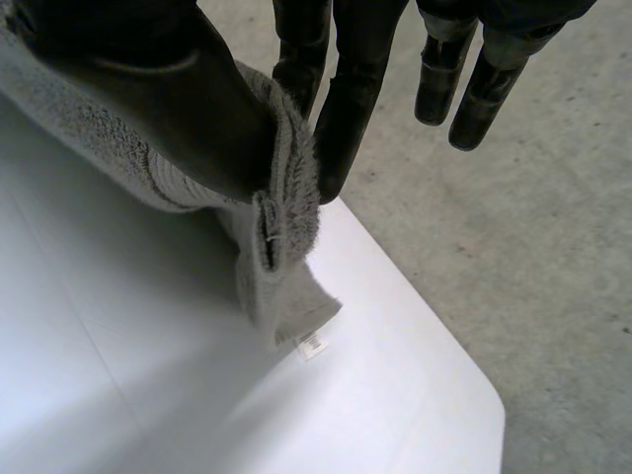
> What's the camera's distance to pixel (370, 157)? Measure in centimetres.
Roughly 71.4 cm.
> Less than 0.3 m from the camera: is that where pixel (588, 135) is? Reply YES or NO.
NO.
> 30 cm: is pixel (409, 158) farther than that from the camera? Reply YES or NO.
YES.
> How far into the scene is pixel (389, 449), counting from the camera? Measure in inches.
About 14.9 in from the camera.
